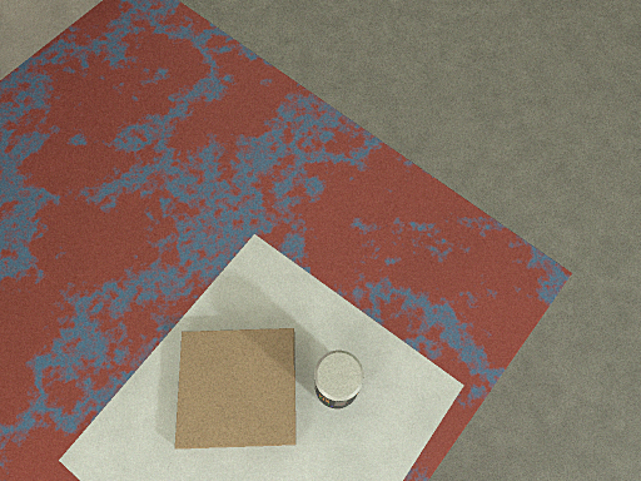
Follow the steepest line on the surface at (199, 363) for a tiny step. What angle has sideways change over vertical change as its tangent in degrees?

90

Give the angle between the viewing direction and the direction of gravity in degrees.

22

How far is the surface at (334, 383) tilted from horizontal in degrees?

0

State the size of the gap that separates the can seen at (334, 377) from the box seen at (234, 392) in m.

0.030

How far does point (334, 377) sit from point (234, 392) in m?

0.174

